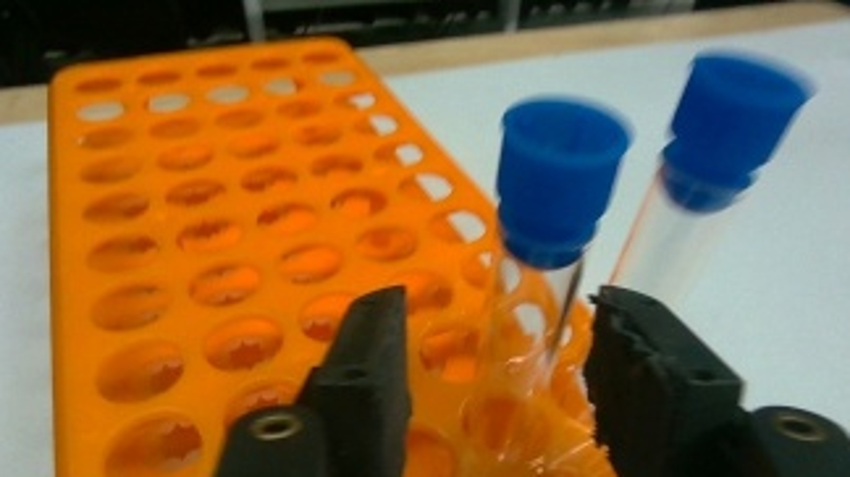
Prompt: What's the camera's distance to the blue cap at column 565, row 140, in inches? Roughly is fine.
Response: ~3 inches

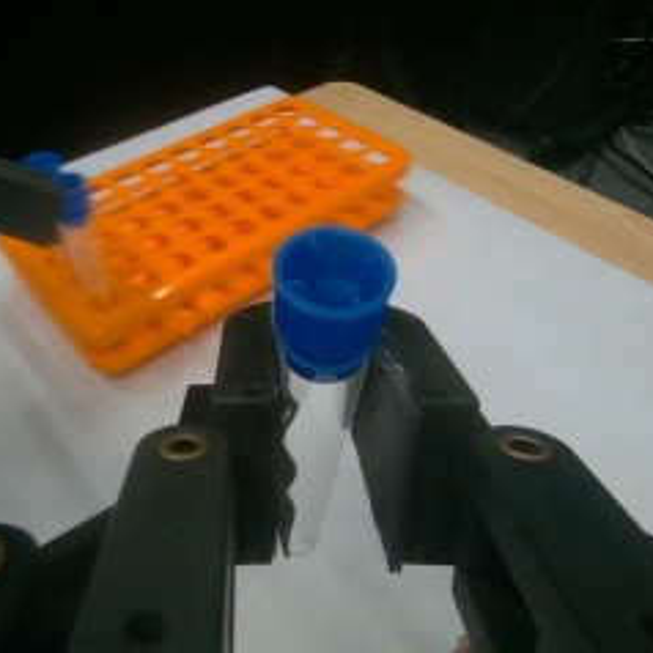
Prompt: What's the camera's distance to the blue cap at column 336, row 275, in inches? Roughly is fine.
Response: ~3 inches

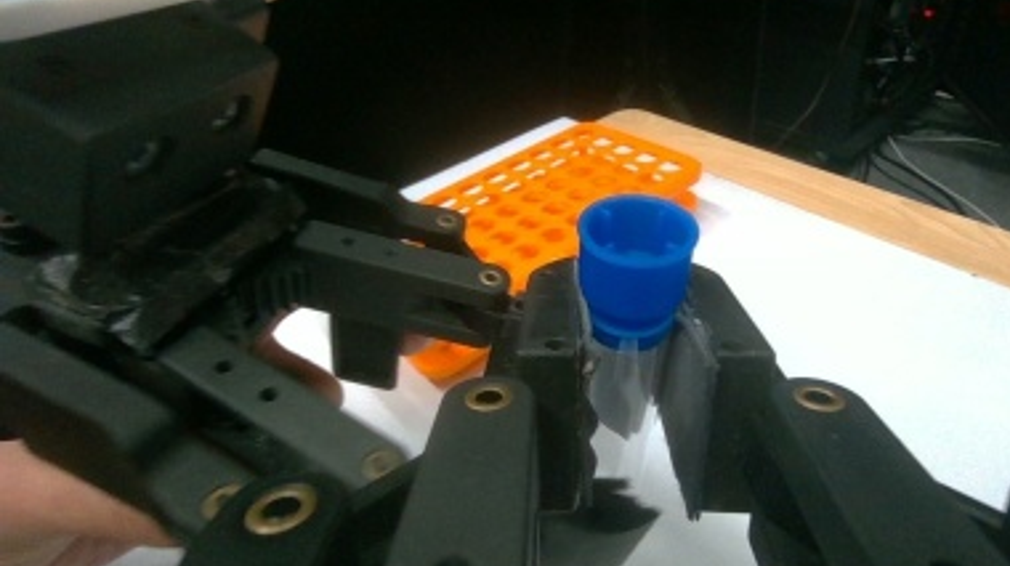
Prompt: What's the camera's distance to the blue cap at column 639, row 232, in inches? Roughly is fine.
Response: ~3 inches

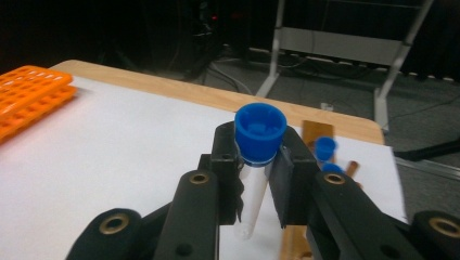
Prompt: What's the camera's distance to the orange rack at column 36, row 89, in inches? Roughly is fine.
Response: ~16 inches

